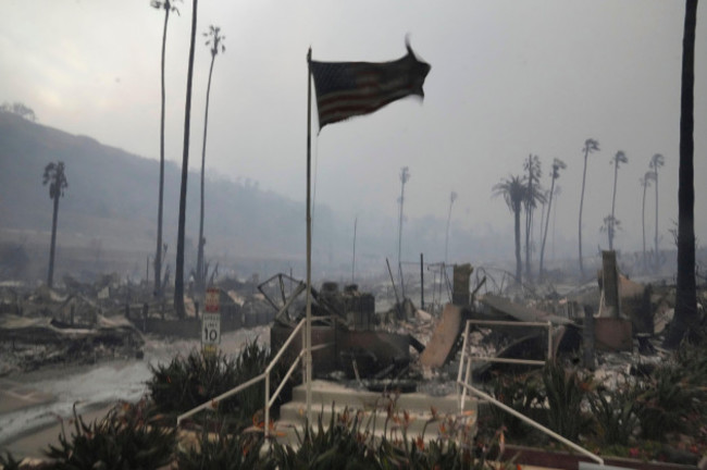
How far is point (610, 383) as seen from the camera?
30.9 ft

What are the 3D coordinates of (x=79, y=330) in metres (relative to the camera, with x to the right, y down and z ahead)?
(-7.47, 2.60, 13.42)

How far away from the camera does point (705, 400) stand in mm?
7430

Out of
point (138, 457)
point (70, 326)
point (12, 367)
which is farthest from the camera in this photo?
point (70, 326)

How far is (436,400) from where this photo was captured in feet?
23.0

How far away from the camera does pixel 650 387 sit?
7.15 meters

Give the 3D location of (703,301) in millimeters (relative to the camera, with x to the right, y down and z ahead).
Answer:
(9851, 1884, 13852)

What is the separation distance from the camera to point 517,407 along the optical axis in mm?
6801

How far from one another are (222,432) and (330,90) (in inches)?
164

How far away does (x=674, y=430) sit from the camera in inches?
265

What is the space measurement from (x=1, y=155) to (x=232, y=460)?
73.1 m

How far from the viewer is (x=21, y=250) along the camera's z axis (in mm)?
34969

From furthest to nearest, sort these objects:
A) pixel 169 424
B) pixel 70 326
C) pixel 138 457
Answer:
1. pixel 70 326
2. pixel 169 424
3. pixel 138 457

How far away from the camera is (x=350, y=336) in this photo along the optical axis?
30.1 feet

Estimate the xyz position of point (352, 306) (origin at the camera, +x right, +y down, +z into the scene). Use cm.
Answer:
(-1, 140, 968)

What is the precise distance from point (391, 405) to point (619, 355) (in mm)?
9421

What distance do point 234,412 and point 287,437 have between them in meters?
1.66

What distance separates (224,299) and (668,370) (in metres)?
20.4

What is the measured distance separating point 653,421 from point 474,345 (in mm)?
5557

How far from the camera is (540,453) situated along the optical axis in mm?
6039

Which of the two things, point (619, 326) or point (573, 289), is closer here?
point (619, 326)

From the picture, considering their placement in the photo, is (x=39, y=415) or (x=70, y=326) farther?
(x=70, y=326)

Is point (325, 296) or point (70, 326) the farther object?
point (70, 326)
